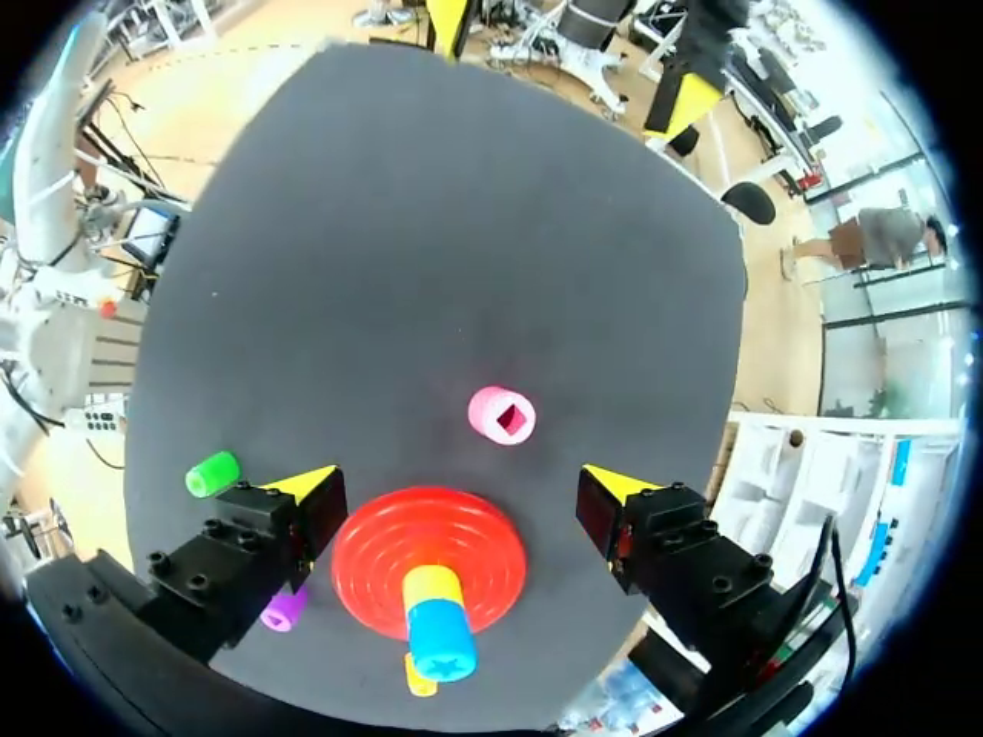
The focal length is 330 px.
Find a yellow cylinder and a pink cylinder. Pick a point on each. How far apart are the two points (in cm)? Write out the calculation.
Yellow cylinder: pixel (427, 582), depth ≈ 19.9 cm
Pink cylinder: pixel (499, 413), depth ≈ 20.9 cm
Gap across the image ≈ 14.1 cm
Depth gap = 20.9 − 19.9 = 1.0 cm
Distance = √(gap across the image² + depth gap²) = √(14.1² + 1.0²) = 14.1 cm
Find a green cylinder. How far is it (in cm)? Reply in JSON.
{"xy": [217, 472], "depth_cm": 18.6}
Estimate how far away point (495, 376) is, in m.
0.261
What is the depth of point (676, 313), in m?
0.297
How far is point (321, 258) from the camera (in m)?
0.240
